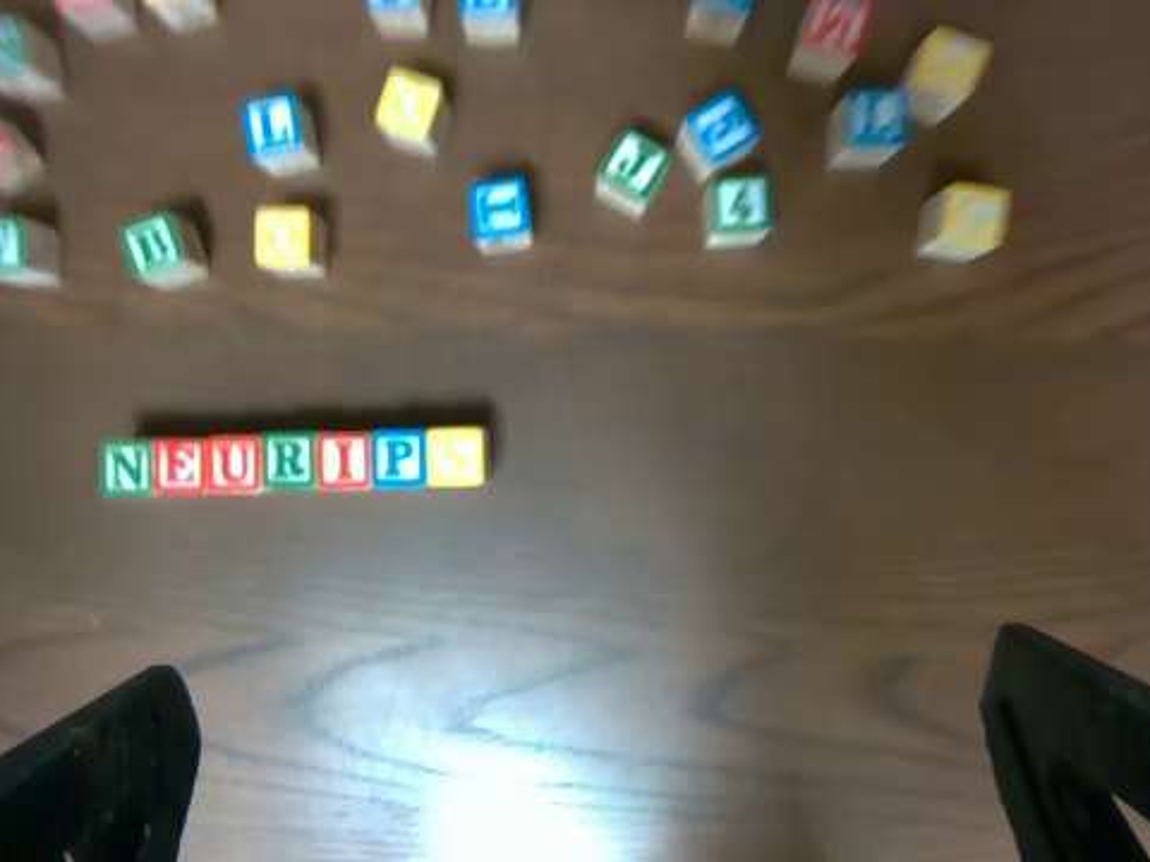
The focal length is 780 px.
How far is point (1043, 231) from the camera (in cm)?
43.4
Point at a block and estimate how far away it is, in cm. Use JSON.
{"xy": [964, 223], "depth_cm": 40.6}
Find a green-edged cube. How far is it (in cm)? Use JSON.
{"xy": [633, 171], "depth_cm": 41.2}
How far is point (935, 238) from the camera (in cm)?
41.3
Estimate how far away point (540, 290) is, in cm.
44.4
